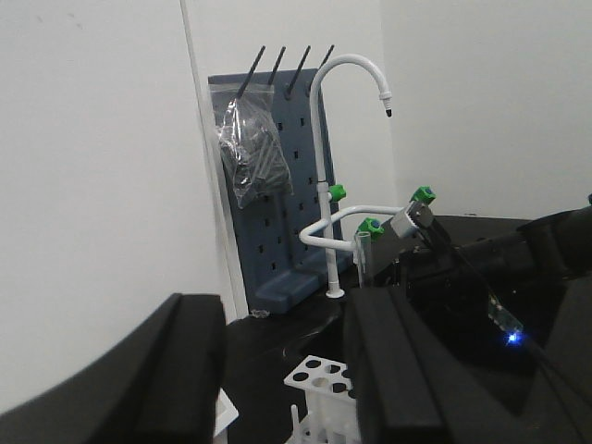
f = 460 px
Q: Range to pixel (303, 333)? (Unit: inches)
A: 37.7 inches
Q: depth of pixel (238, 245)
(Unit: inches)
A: 40.9 inches
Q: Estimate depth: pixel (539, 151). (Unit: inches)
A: 51.4 inches
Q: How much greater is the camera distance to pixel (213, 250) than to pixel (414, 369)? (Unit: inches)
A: 36.2 inches
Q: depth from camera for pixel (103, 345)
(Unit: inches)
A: 31.9 inches
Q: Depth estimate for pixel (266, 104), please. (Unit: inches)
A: 41.4 inches
